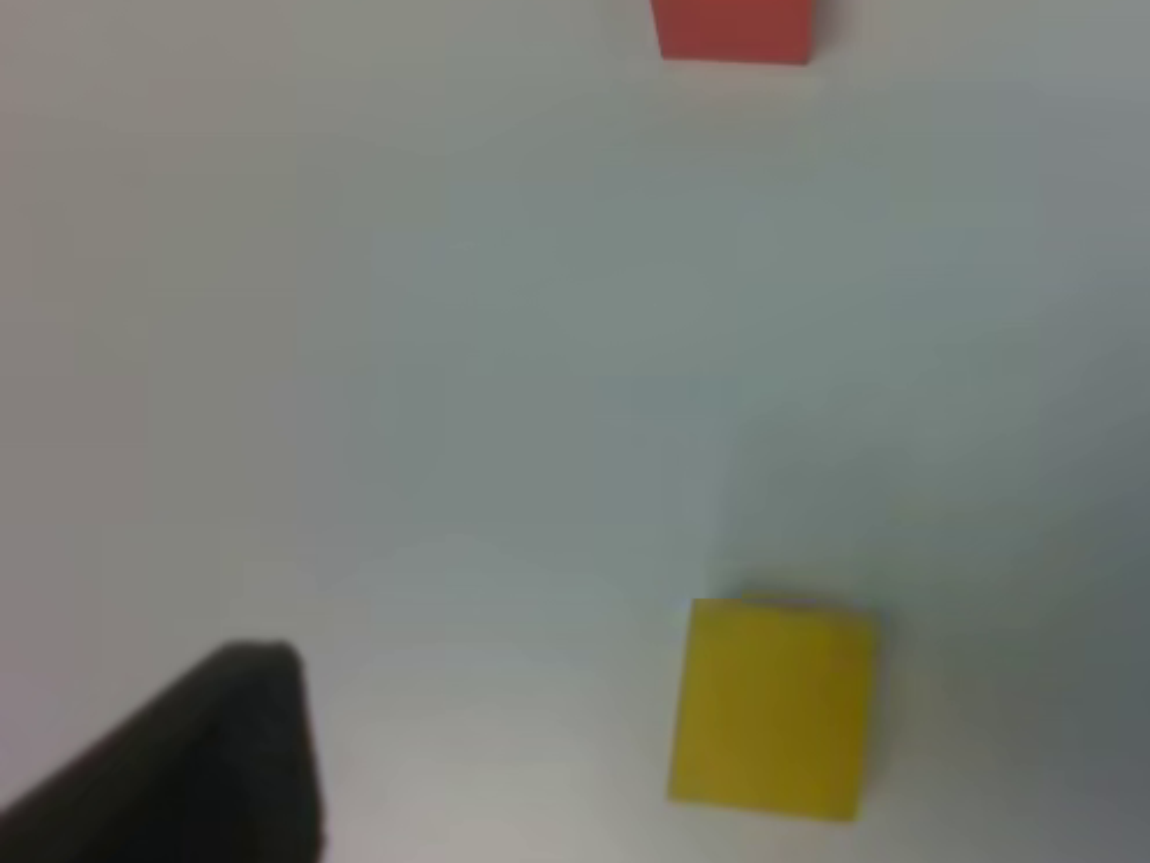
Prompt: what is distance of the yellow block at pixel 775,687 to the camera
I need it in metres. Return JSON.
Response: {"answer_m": 0.300}

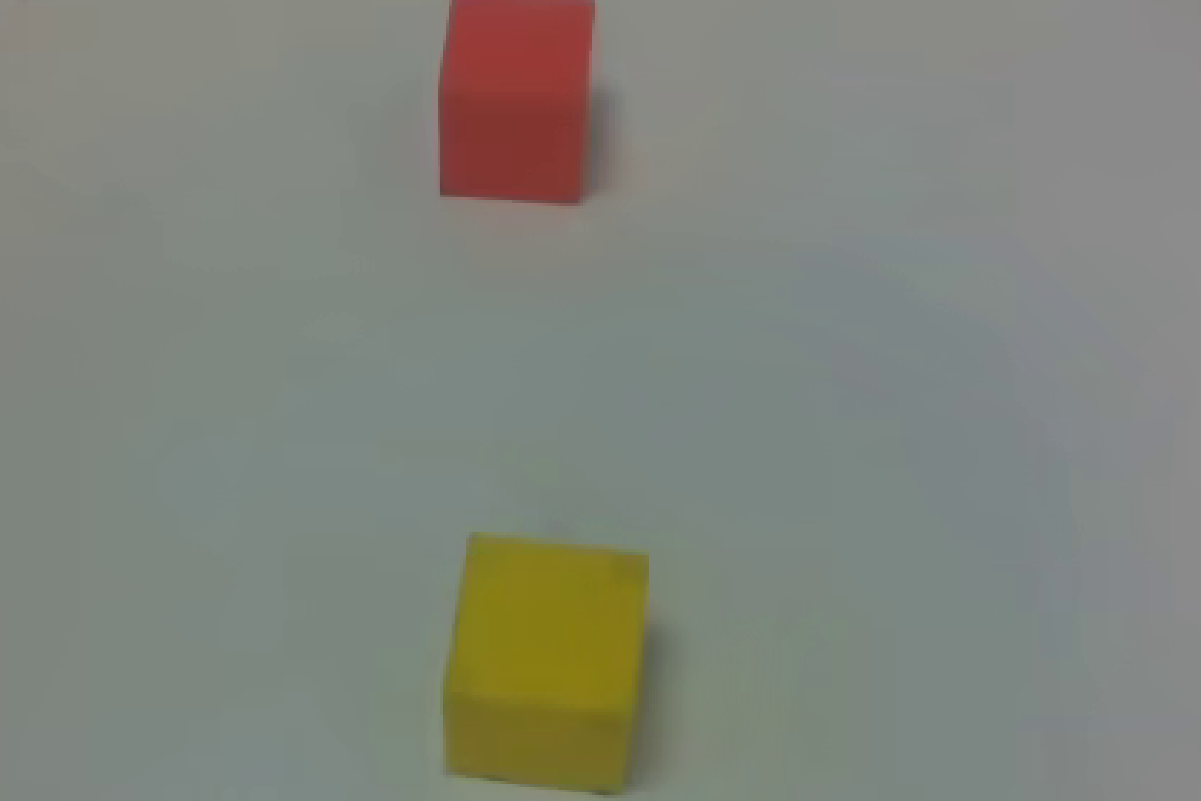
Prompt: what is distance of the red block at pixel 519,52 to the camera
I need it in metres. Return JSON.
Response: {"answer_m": 0.473}

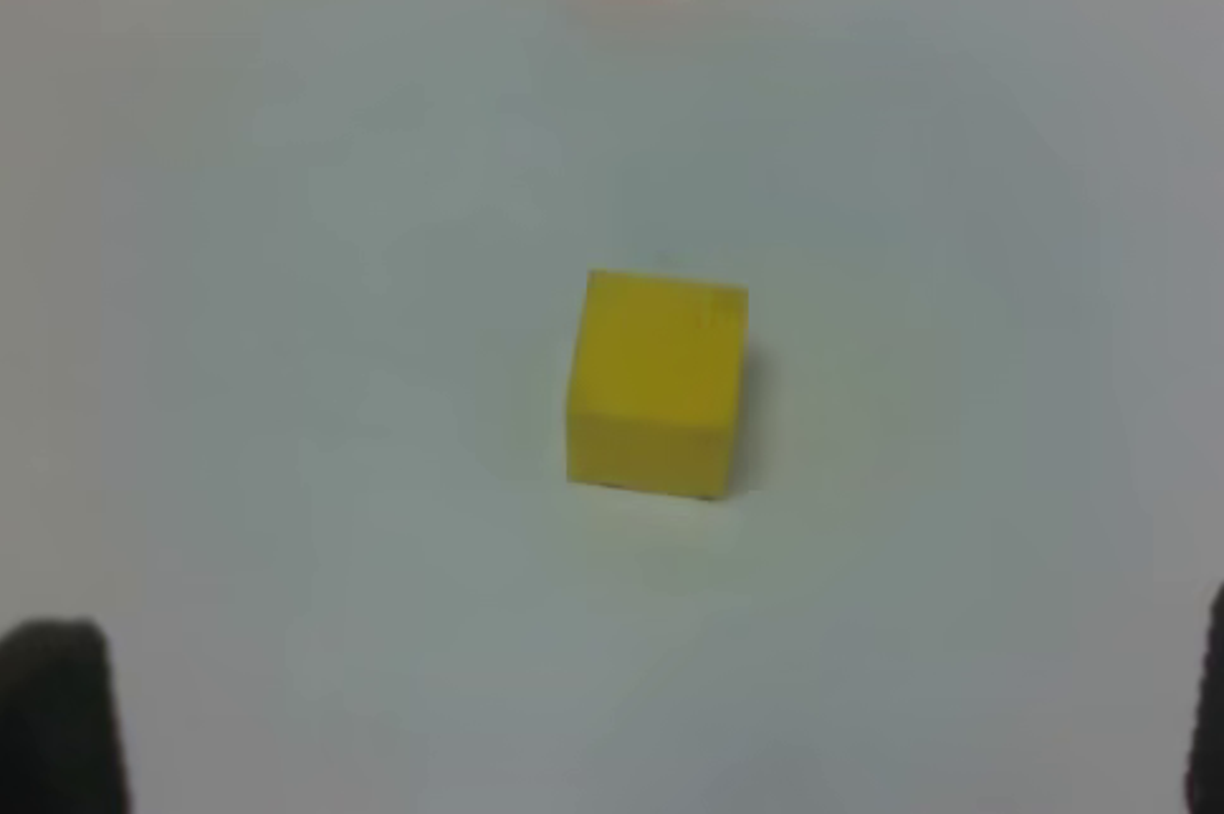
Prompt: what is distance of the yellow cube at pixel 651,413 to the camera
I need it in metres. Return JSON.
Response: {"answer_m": 0.357}

